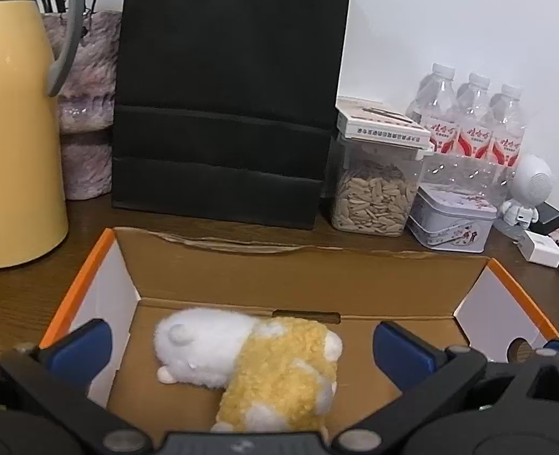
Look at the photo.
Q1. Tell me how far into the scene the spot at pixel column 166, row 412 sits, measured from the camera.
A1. 22.8 centimetres

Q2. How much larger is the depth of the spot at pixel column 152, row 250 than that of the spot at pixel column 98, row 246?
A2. 4.1 centimetres

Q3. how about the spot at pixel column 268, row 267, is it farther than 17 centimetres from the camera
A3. Yes

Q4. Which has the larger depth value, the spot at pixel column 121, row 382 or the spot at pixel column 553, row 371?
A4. The spot at pixel column 121, row 382

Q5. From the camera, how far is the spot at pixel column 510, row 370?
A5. 8.5 centimetres

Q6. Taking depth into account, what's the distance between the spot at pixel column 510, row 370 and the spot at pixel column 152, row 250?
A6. 26.4 centimetres

